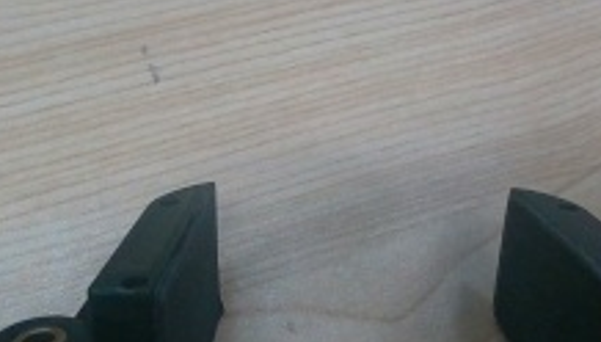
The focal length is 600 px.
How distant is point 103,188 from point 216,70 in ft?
0.125

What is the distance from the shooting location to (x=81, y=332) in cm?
6.6

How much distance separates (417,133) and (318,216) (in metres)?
0.030

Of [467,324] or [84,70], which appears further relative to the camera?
[84,70]

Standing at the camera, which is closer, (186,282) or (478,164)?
(186,282)

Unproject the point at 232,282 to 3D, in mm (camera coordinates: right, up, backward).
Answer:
(-13, -21, -110)

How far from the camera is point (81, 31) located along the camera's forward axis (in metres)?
0.147

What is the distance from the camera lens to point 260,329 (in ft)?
0.345

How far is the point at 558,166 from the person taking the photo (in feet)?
0.406

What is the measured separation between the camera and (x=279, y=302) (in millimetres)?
108

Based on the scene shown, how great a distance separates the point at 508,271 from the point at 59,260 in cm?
8.1

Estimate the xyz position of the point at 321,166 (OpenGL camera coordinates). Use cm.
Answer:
(0.4, 0.1, -12.5)

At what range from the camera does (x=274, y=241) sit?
11.5 centimetres

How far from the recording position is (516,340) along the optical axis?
9.5cm

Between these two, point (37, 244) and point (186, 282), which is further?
point (37, 244)

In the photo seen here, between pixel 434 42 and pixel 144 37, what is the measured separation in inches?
2.70

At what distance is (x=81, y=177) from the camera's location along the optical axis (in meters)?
0.124

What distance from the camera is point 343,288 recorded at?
0.110 metres

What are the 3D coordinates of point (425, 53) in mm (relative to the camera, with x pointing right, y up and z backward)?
(29, 27, -142)

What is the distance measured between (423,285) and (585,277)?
0.040 metres

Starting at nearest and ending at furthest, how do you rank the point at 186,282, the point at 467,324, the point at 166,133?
the point at 186,282, the point at 467,324, the point at 166,133

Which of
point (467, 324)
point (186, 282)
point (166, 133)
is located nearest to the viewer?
point (186, 282)
